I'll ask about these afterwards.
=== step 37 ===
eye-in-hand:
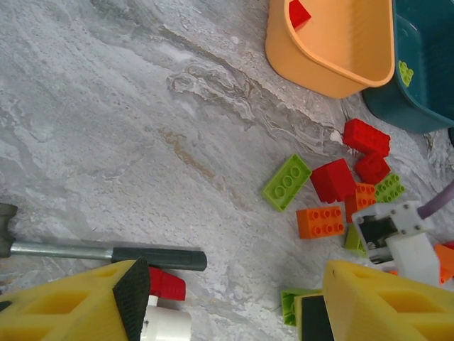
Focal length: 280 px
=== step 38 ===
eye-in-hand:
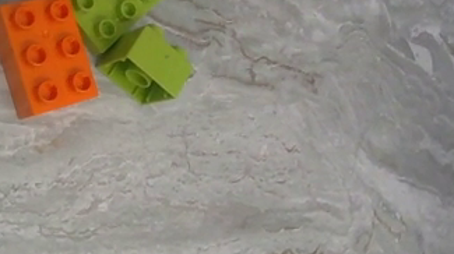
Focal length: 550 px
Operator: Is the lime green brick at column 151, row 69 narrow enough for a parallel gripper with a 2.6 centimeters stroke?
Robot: no
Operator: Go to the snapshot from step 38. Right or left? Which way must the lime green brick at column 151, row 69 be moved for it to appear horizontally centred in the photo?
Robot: right
